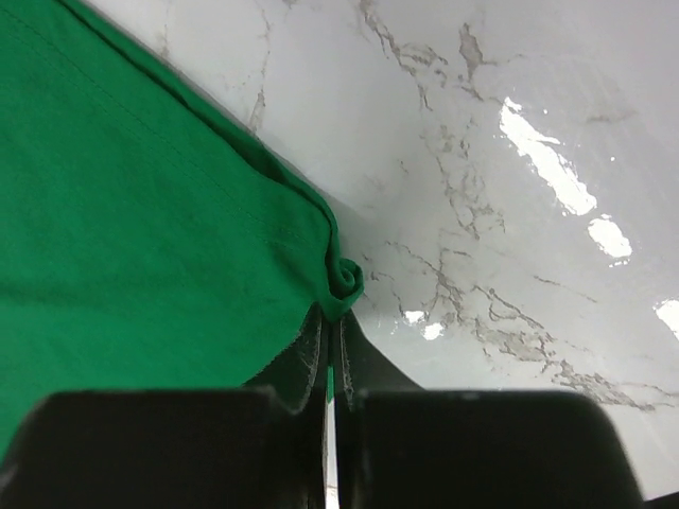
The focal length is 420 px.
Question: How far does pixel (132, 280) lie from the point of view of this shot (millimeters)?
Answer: 167 millimeters

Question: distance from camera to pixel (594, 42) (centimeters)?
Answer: 10.3 centimeters

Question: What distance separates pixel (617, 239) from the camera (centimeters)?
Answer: 12.1 centimeters

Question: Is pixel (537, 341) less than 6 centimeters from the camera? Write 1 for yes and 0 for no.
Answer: 0

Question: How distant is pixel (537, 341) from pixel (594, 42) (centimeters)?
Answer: 9.1 centimeters

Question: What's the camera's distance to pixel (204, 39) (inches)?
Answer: 4.9 inches

